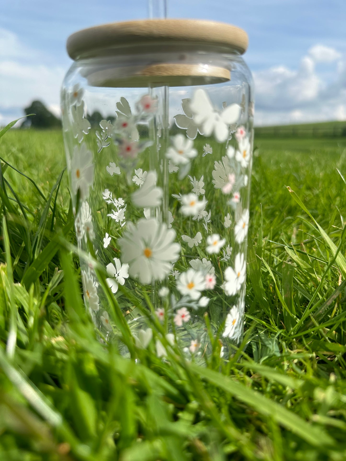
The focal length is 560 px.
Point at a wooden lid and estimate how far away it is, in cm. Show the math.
Pixel: (156, 36)
Opposite edges: (68, 38), (245, 31)
Span in the image = √((245 - 68)² + (38 - 31)²) = 177 px
True span ≈ 6.4 cm
Distance = focal length × true span / span in the image = 560 × 6.4 / 177 = 20.2 cm
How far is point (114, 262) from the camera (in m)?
0.294
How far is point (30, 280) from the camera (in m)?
0.232
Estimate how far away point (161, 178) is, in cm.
27.0
